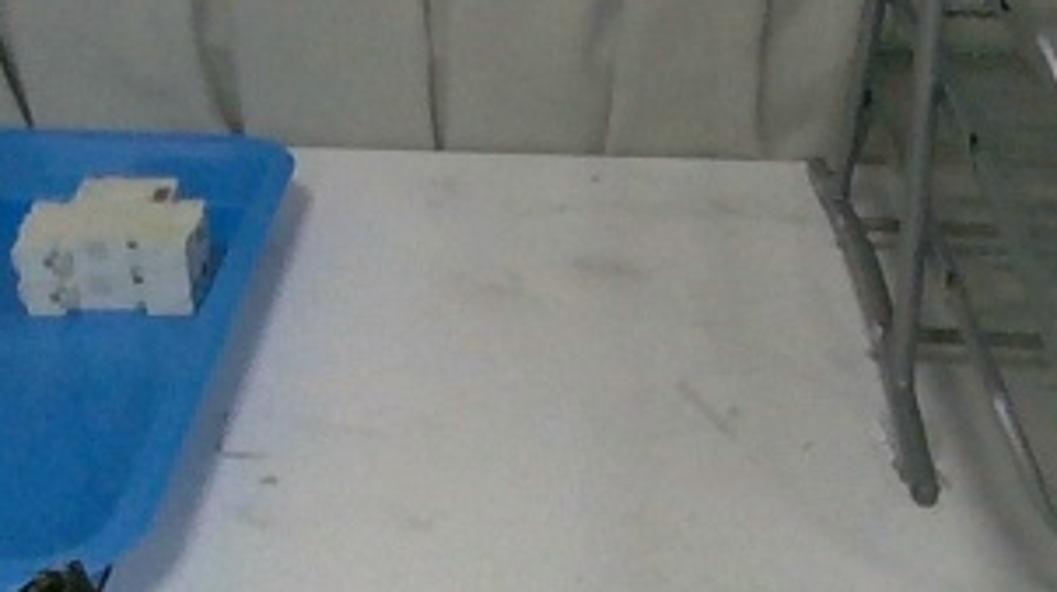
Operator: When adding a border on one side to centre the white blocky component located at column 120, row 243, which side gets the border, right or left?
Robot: left
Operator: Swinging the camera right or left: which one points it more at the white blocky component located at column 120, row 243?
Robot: left
